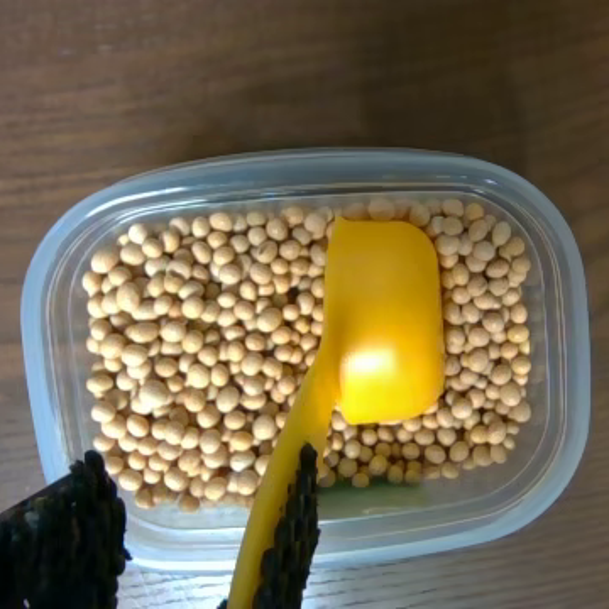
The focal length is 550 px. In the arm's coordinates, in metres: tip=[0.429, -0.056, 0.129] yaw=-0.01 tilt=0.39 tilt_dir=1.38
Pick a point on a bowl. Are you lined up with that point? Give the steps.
Bowl: at (388, 523)
Where the gripper would land: (361, 413)
Error right in the image ≈ 0.008 m
Error up in the image ≈ -0.036 m
Image right, in the arm's axes = (cos(yaw), sin(yaw)) = (cos(-0.01), sin(-0.01)) = (1.000, -0.010)
Image up, in the arm's axes = (-sin(yaw), cos(yaw)) = (0.010, 1.000)
Move = error right * image right + error up * image up = 0.008 * (1.000, -0.010) + (-0.036) * (0.010, 1.000) = (0.008, -0.036) m
New position = tip + move = (0.429, -0.056) + (0.008, -0.036) = (0.437, -0.092) m
Length of the move = sqrt(0.008^2 + (-0.036)^2) = 0.037 m
Lined up (within 0.02 m)? 0.037 >= 0.02, so no
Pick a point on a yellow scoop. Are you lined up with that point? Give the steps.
Yellow scoop: at (376, 369)
Where the gripper would land: (361, 413)
Error right in the image ≈ 0.003 m
Error up in the image ≈ 0.013 m
Image right, in the arm's axes = (cos(yaw), sin(yaw)) = (cos(-0.01), sin(-0.01)) = (1.000, -0.010)
Image up, in the arm's axes = (-sin(yaw), cos(yaw)) = (0.010, 1.000)
Move = error right * image right + error up * image up = 0.003 * (1.000, -0.010) + 0.013 * (0.010, 1.000) = (0.003, 0.013) m
New position = tip + move = (0.429, -0.056) + (0.003, 0.013) = (0.432, -0.043) m
Length of the move = sqrt(0.003^2 + 0.013^2) = 0.013 m
Lined up (within 0.02 m)? 0.013 < 0.02, so yes
